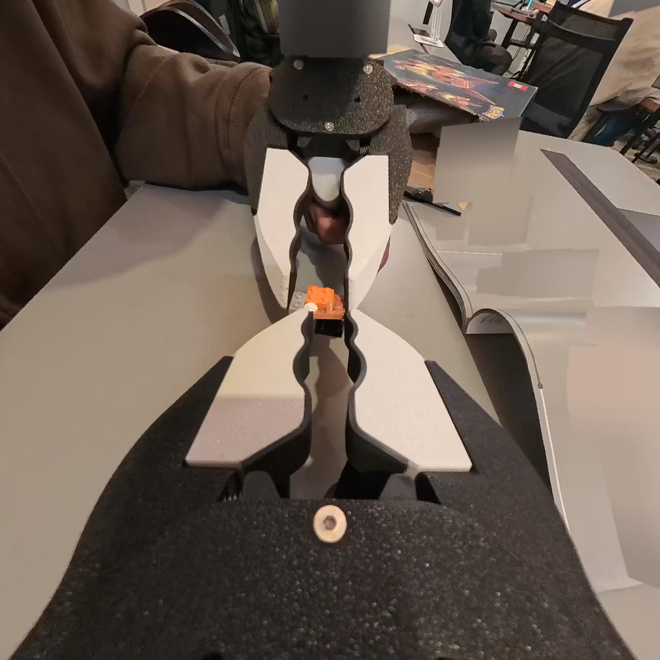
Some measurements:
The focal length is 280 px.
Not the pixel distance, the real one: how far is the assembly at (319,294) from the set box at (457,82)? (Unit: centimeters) 47.5 cm.
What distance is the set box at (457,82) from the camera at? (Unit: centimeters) 41.2 cm.
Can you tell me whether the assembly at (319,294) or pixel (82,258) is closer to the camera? The assembly at (319,294).
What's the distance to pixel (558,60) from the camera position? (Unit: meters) 1.532 m.
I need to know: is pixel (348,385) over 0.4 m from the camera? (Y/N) N.
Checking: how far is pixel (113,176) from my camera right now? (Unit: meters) 0.260 m.
